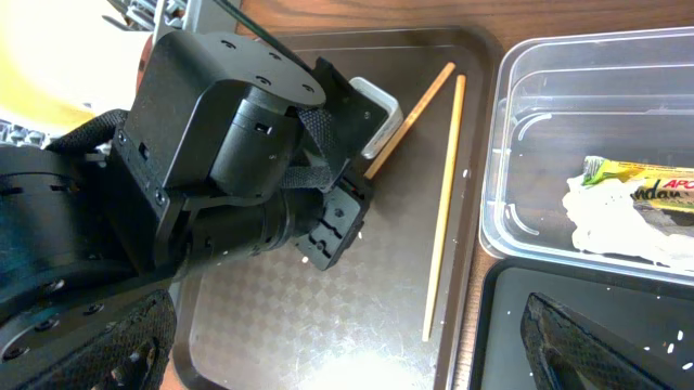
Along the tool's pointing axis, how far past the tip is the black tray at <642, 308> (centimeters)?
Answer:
Still 12.2 cm.
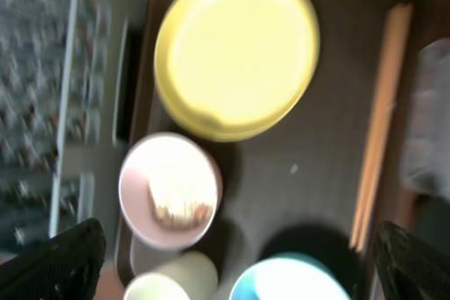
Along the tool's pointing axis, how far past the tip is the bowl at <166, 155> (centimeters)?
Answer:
Still 22.3 cm.
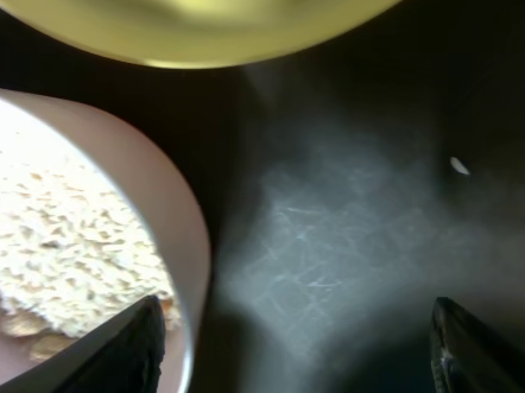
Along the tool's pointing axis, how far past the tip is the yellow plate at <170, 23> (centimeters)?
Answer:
Still 4.9 cm.
